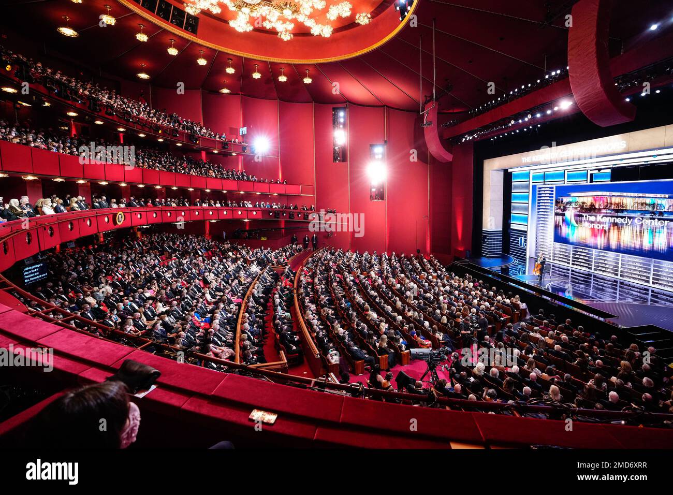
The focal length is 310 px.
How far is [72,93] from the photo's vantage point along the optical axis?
473 inches

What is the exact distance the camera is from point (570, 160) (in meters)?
13.1

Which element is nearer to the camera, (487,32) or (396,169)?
(487,32)

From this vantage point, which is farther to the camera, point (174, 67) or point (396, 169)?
point (396, 169)

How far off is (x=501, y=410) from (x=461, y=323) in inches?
228

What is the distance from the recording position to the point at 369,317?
993 cm

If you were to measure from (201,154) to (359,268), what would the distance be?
14.5m

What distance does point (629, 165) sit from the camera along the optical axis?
11.6 metres

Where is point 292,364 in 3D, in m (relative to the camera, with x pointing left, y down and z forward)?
(1.14, 3.00, 8.05)

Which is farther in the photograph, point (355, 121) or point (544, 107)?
point (355, 121)

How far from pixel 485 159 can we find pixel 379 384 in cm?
1756

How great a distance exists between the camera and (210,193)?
22.6 m

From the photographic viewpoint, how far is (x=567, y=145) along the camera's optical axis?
13156 mm

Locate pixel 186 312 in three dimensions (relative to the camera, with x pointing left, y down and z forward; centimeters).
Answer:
(462, 200, 965)

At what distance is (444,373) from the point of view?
300 inches

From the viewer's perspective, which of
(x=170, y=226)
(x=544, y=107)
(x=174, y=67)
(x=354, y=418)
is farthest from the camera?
(x=170, y=226)

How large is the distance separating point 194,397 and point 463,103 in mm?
21835

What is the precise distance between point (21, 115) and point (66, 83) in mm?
2734

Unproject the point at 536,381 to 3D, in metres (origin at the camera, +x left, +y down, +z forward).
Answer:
(-4.02, 2.69, 6.29)

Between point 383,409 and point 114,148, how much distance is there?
17.9 m

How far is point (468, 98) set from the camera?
18484mm

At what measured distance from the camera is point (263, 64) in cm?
1847

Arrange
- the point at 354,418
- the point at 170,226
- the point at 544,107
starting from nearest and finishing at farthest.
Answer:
1. the point at 354,418
2. the point at 544,107
3. the point at 170,226
